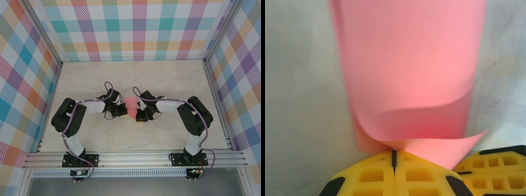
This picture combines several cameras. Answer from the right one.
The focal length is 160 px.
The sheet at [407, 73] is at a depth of 84 mm.
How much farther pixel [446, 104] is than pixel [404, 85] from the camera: 28 mm.
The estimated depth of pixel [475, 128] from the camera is 154 mm.
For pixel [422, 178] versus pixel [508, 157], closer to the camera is pixel [422, 178].
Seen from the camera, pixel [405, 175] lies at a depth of 64 mm.
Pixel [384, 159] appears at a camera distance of 77 mm.
